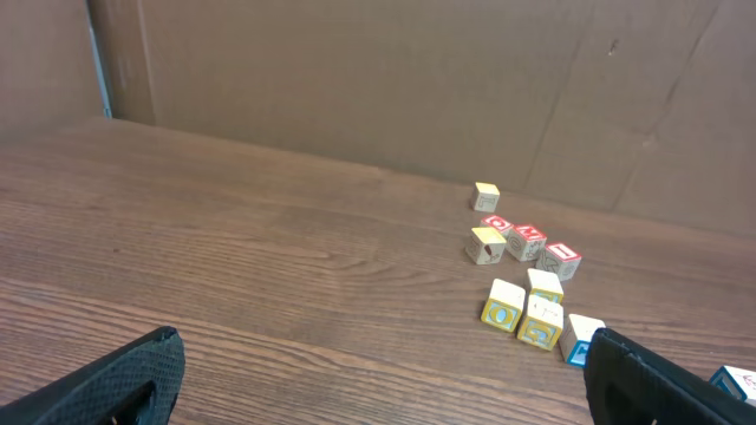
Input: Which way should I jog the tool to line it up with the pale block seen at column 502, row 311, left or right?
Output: Right
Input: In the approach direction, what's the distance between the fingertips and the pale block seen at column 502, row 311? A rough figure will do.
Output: 19 cm
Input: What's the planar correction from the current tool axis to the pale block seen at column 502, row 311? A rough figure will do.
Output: Right: 11 cm, down: 15 cm
